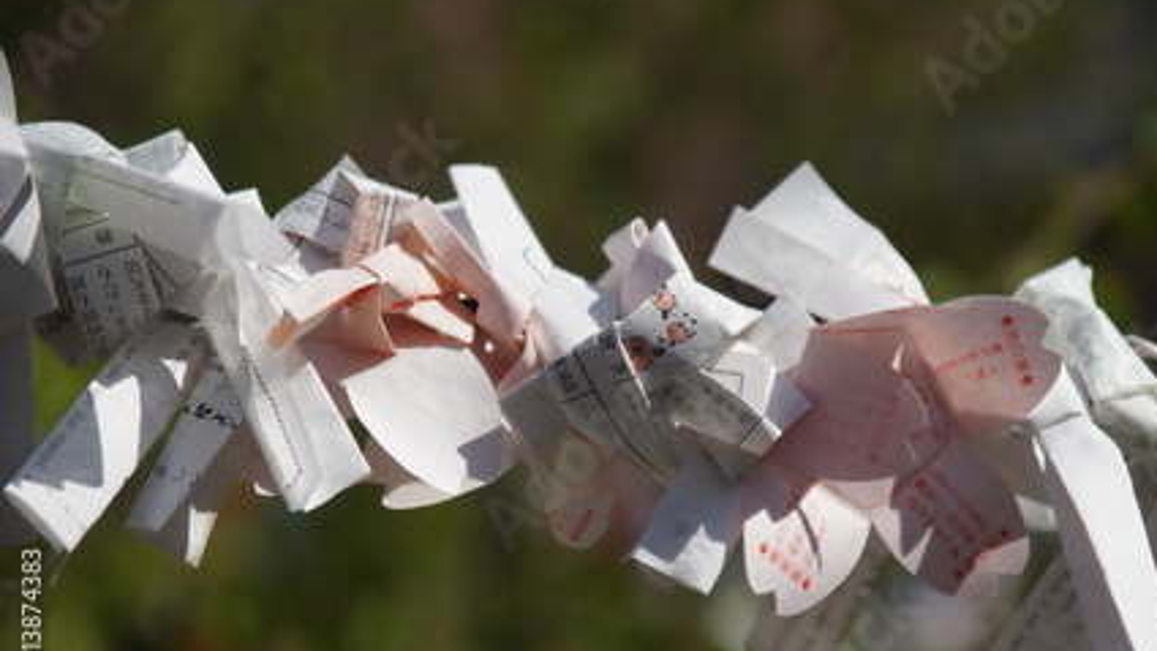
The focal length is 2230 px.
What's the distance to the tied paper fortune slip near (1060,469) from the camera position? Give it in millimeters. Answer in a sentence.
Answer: The tied paper fortune slip near (1060,469) has a depth from the camera of 433 mm.
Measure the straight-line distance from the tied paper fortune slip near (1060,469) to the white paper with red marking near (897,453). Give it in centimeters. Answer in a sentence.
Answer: A straight line from the tied paper fortune slip near (1060,469) to the white paper with red marking near (897,453) would be 3.2 cm long.
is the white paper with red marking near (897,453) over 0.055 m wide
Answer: Yes.
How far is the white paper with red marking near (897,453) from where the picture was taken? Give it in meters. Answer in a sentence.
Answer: The distance from the camera to the white paper with red marking near (897,453) is 0.430 m.
